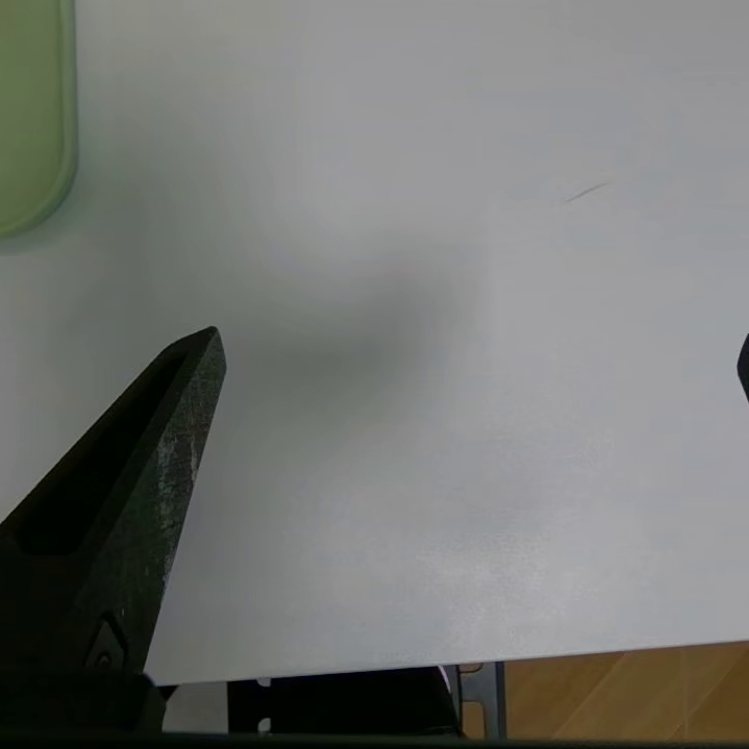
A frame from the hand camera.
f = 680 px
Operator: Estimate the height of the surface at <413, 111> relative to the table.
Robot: About 0 centimeters.
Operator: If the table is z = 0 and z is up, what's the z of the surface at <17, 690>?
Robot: About 21 centimeters.
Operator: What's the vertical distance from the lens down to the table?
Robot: About 27 centimeters.
